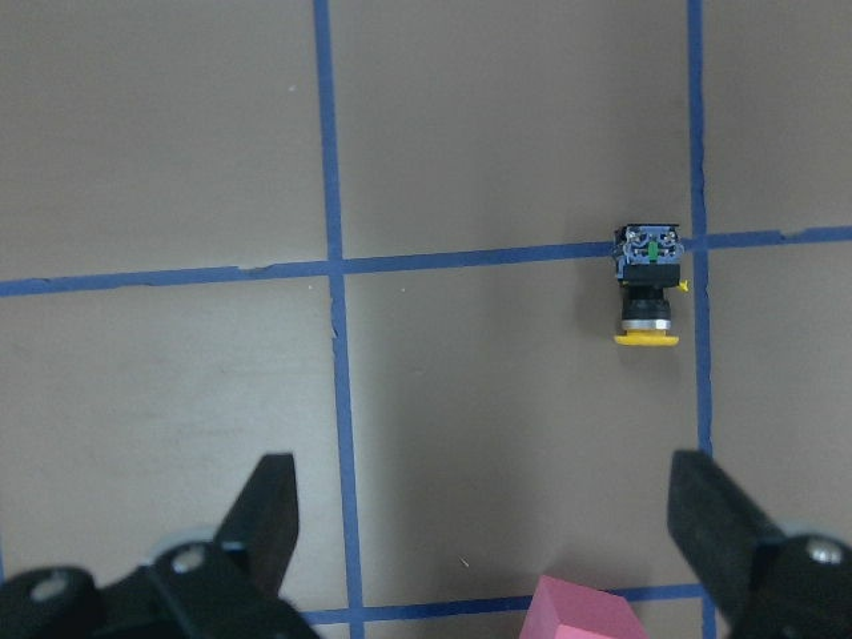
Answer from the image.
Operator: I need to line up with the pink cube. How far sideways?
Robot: right 6.3 centimeters
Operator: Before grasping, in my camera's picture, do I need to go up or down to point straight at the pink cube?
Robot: down
